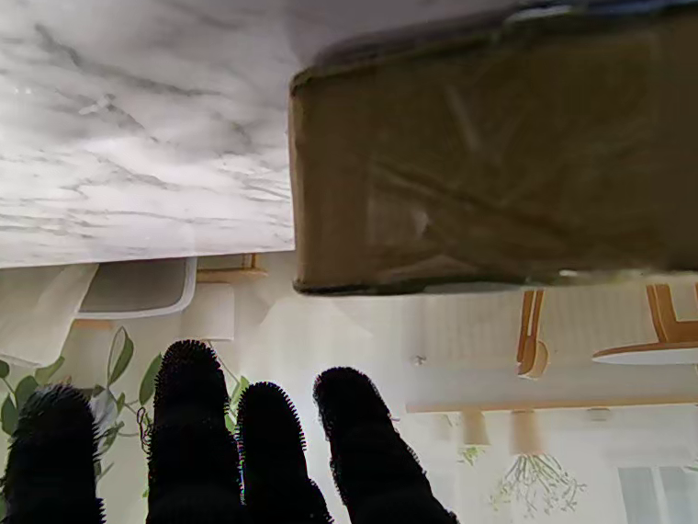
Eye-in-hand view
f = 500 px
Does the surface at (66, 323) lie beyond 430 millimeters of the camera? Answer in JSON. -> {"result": true}
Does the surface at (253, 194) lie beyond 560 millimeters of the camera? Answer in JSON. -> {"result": false}
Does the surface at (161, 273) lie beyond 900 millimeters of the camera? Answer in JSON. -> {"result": false}
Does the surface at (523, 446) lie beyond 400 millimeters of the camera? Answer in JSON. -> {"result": true}
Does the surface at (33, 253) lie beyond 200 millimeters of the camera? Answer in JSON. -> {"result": true}
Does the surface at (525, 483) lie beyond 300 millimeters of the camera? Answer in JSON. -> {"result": true}
